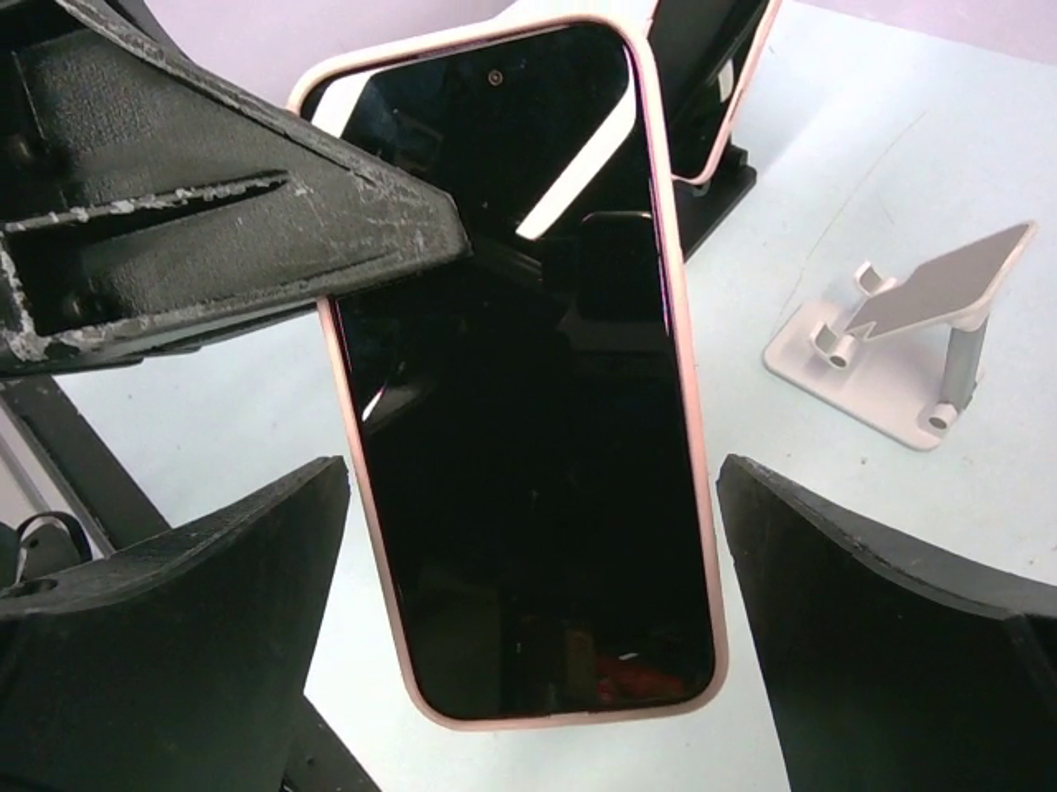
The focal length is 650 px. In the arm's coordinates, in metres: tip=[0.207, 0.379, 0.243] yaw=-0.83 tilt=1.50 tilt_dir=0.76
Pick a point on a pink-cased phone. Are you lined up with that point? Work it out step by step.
Pink-cased phone: at (497, 32)
Going straight down, the gripper lands at: (530, 473)
Gap right in the image: about 0.008 m (measured in the arm's xy plane; from this camera angle, the point appears left of the landing spot)
Gap up in the image: about 0.055 m
Image right, in the arm's axes = (cos(yaw), sin(yaw)) = (cos(-0.83), sin(-0.83)) = (0.675, -0.738)
Image up, in the arm's axes = (-sin(yaw), cos(yaw)) = (0.738, 0.675)
Move = gap right * image right + gap up * image up = 0.008 * (0.675, -0.738) + 0.055 * (0.738, 0.675) = (0.046, 0.031) m
Target = tip + move = (0.207, 0.379) + (0.046, 0.031) = (0.253, 0.410) m
Distance to move = sqrt(0.046^2 + 0.031^2) = 0.055 m
Lined up (within 0.02 m)? 0.055 >= 0.02, so no
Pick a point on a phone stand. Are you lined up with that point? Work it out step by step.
Phone stand: at (927, 391)
Going straight down, the gripper lands at: (530, 473)
Gap right in the image: about 0.193 m
Gap up in the image: about 0.152 m
Image right, in the arm's axes = (cos(yaw), sin(yaw)) = (cos(-0.83), sin(-0.83)) = (0.675, -0.738)
Image up, in the arm's axes = (-sin(yaw), cos(yaw)) = (0.738, 0.675)
Move = gap right * image right + gap up * image up = 0.193 * (0.675, -0.738) + 0.152 * (0.738, 0.675) = (0.242, -0.040) m
Target = tip + move = (0.207, 0.379) + (0.242, -0.040) = (0.449, 0.339) m
Distance to move = sqrt(0.242^2 + (-0.040)^2) = 0.245 m
Lined up (within 0.02 m)? 0.245 >= 0.02, so no
